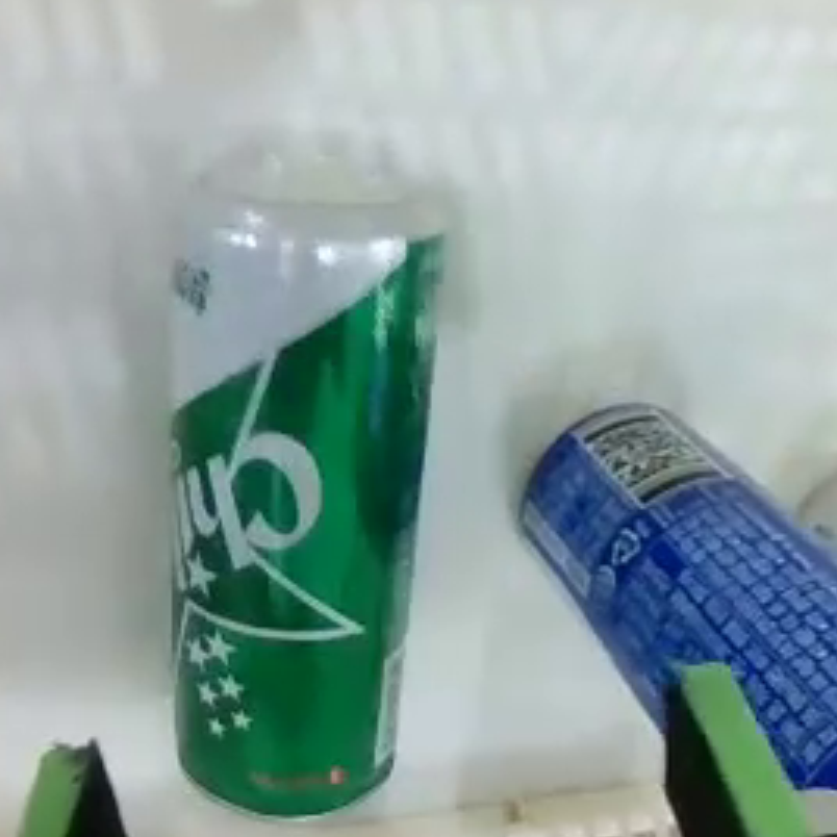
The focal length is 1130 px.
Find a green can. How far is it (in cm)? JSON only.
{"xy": [310, 254], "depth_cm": 20.2}
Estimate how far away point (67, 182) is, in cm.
22.6
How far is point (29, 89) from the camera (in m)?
0.216
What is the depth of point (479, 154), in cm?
24.4
